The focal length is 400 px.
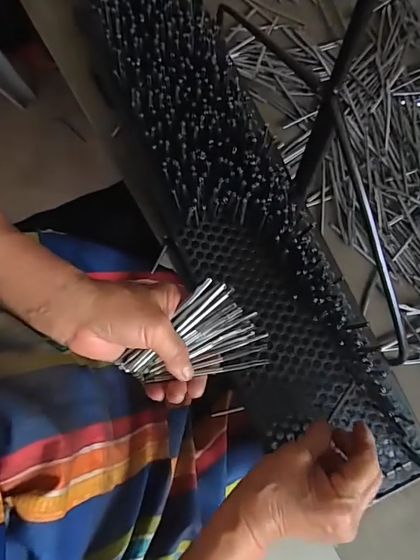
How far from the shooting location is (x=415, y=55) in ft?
1.68

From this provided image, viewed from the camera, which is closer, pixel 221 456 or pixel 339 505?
pixel 339 505

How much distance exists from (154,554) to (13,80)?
96.7 centimetres

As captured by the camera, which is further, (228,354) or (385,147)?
(385,147)

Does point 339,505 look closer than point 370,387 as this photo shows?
Yes

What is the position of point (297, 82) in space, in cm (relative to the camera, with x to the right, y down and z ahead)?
(11.9, -26.6, 51.5)

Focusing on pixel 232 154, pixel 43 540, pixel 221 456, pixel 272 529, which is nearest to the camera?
pixel 43 540

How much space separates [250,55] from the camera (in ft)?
1.72

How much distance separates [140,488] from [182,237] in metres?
0.25

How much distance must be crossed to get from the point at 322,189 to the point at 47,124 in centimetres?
94.1

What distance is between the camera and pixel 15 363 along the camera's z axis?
0.30 metres

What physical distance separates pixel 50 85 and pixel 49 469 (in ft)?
3.43

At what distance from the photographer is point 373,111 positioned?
495 mm

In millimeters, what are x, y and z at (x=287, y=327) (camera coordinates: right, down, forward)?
(80, 47, 406)

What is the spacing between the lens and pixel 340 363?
1.300 feet

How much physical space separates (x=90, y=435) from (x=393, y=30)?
1.970 ft

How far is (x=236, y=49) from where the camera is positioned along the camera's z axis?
52.7 cm

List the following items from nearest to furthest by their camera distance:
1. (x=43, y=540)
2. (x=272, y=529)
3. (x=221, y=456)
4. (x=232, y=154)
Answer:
(x=43, y=540) < (x=272, y=529) < (x=232, y=154) < (x=221, y=456)

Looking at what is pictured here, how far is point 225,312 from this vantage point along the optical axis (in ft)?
1.15

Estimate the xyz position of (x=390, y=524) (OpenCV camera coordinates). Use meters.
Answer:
(0.198, 0.266, 0.441)

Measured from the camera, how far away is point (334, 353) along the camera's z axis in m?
0.40

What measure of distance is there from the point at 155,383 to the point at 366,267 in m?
0.29

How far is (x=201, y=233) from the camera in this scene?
0.42 m
